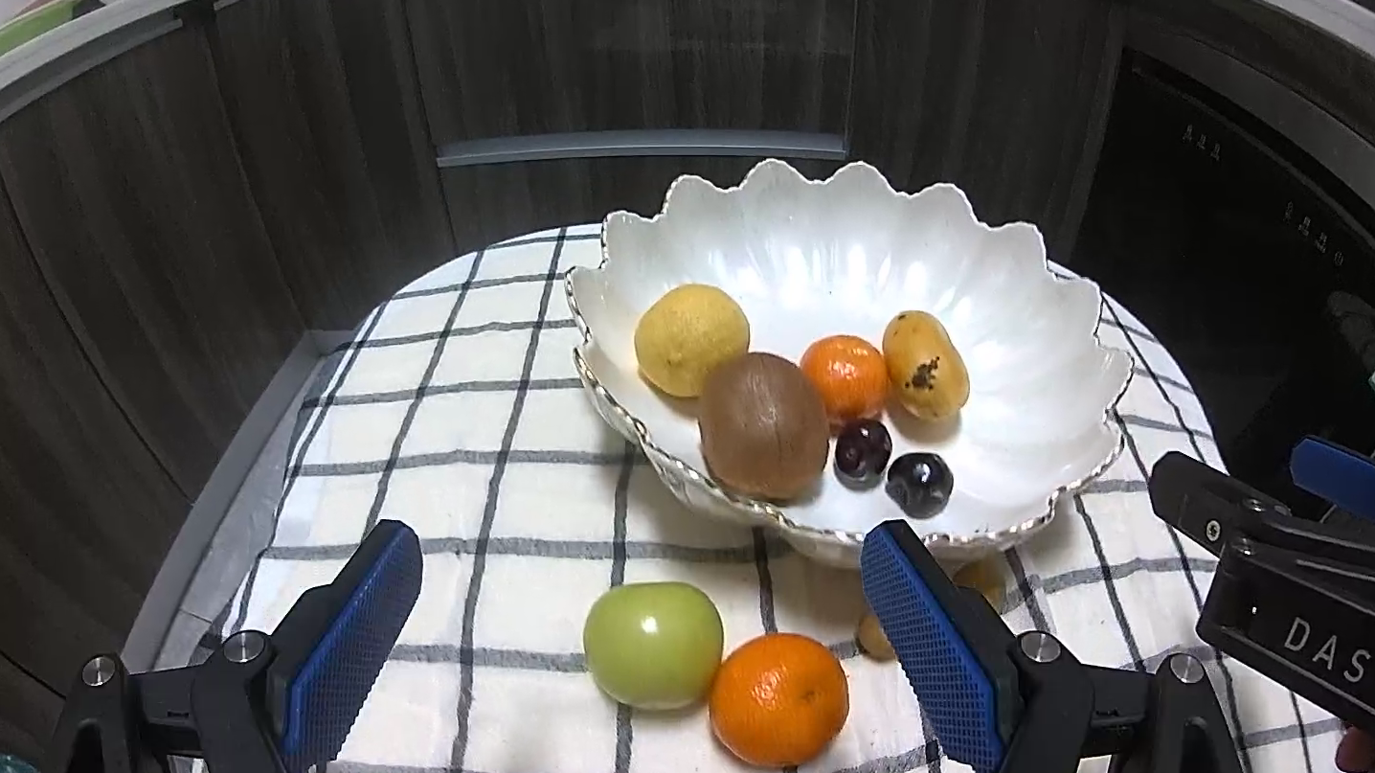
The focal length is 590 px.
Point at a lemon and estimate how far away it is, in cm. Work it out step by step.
Location: (692, 341)
Edges: (644, 380), (732, 297)
Apparent size = √((732 − 644)² + (380 − 297)²) = 121 px
True size ≈ 5.7 cm
Distance from the camera = focal length × true size / apparent size = 590 × 5.7 / 121 = 27.8 cm
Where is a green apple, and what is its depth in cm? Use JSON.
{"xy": [654, 645], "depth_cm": 17.2}
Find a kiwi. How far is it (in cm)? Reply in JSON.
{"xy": [764, 424], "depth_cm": 23.1}
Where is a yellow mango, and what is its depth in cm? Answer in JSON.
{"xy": [927, 365], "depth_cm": 25.0}
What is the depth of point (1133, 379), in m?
0.295
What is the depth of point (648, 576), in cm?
23.7
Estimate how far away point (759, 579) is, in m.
0.233
